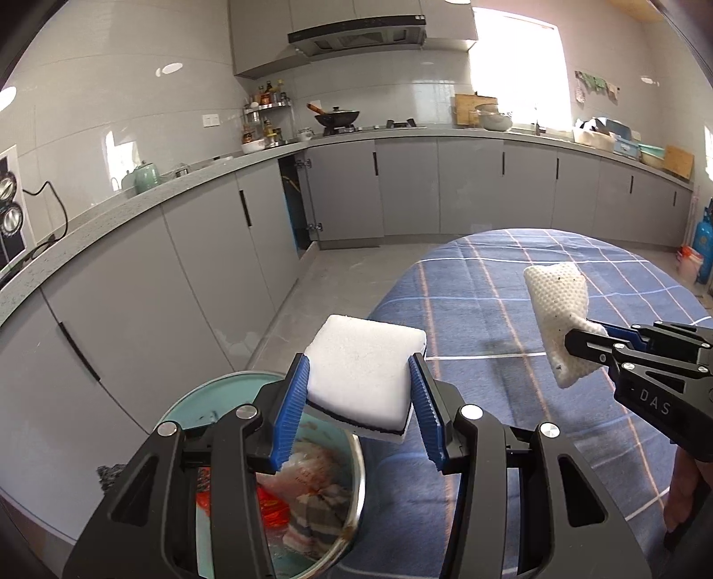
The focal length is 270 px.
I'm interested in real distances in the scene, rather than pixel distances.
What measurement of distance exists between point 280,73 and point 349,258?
170.4cm

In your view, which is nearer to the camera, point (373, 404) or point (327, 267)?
point (373, 404)

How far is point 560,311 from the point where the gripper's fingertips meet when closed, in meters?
0.145

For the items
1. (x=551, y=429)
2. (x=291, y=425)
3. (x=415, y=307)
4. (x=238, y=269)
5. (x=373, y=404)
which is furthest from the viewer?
(x=238, y=269)

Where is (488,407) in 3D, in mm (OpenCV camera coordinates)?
(101, 88, 181)

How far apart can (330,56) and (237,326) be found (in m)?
2.101

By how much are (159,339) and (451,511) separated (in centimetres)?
71.1

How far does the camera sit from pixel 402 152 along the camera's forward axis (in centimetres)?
149.9

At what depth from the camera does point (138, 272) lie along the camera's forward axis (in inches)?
19.48

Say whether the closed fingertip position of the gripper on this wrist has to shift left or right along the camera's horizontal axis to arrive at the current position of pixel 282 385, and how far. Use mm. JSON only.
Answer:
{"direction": "left", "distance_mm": 27}

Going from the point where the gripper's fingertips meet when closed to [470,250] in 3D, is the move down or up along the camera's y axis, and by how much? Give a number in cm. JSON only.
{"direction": "up", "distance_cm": 10.0}

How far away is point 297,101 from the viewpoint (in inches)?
71.62

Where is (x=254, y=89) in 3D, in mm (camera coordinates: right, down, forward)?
(-864, -1711, 1733)

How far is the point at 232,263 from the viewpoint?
90.5 cm

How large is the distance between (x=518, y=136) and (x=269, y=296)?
1.706 meters

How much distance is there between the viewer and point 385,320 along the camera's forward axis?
0.942 ft

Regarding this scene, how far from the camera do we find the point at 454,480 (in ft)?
0.446

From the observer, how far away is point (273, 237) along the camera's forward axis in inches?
47.92

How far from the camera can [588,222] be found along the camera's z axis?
1.475 metres

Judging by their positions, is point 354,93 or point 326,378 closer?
point 326,378

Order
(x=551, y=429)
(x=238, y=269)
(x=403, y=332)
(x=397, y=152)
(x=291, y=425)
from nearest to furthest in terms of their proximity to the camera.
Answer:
(x=551, y=429), (x=291, y=425), (x=403, y=332), (x=238, y=269), (x=397, y=152)

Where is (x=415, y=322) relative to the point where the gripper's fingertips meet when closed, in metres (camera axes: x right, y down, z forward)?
(0.060, -0.005, 0.146)

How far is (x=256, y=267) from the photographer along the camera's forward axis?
1.070 meters

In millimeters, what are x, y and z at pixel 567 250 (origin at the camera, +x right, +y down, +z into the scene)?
(366, -74, 374)

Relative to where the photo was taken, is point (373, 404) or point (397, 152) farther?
point (397, 152)

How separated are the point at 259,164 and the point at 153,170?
51.0cm

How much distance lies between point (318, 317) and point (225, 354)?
0.539 metres
